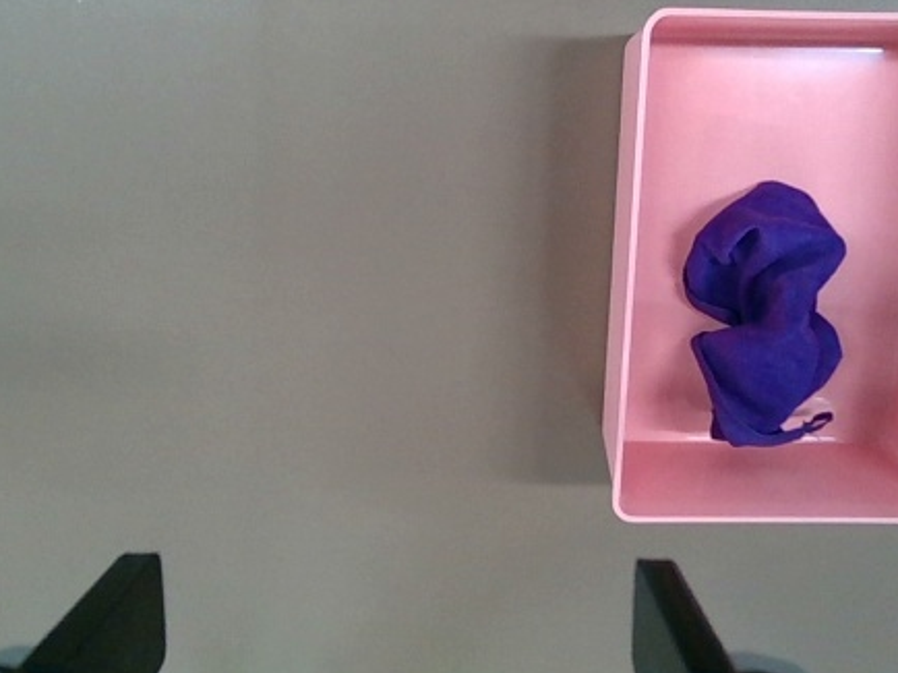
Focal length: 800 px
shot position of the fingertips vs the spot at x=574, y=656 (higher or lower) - higher
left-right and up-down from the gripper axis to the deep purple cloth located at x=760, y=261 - right 21.6 centimetres, then up 3.1 centimetres
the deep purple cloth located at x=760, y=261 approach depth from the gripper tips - 37.9 centimetres
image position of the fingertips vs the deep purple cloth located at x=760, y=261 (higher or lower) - lower
